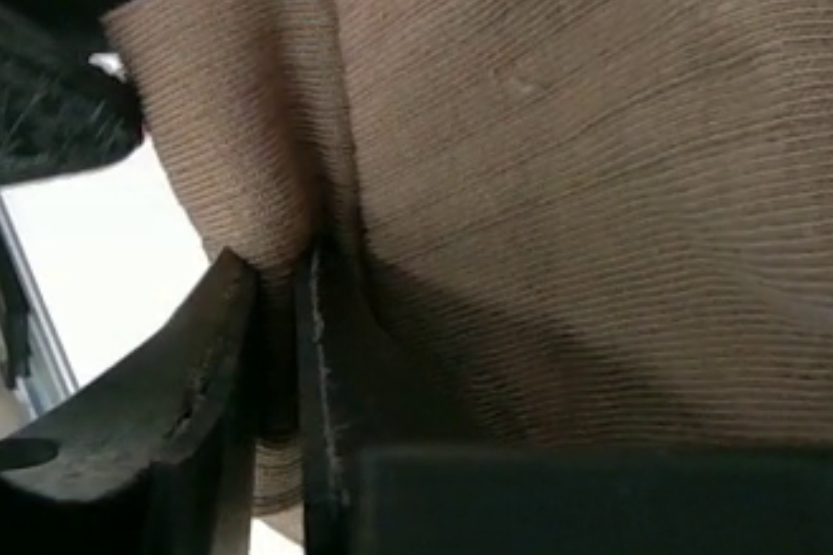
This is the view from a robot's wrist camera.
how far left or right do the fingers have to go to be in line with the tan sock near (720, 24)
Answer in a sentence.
I need to move sideways to line up with the tan sock near (720, 24), and the move is 3.8 cm to the right.
